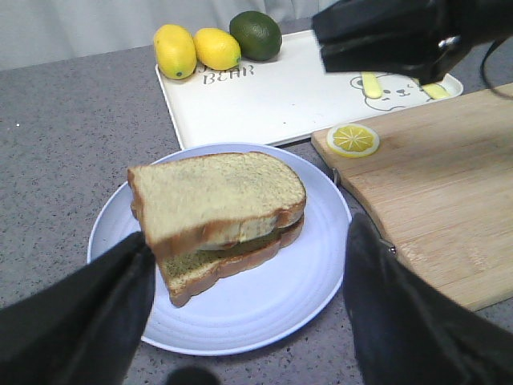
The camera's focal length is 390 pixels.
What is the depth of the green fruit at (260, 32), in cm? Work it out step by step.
True size ~ 6.2 cm
Endpoints: (240, 44), (276, 24)
Size in pixels = sqrt((276 - 240)**2 + (44 - 24)**2) = 41 px
Distance from the camera = focal length * true size / size in pixels = 390 * 6.2 / 41 = 59.0 cm
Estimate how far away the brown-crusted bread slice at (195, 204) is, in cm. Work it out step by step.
True size ~ 14.4 cm
Endpoints: (134, 215), (304, 187)
Size in pixels = sqrt((304 - 134)**2 + (215 - 187)**2) = 172 px
Distance from the camera = focal length * true size / size in pixels = 390 * 14.4 / 172 = 32.7 cm
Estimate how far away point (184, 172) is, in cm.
35.3
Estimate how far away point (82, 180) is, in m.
0.437
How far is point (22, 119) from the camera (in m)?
0.532
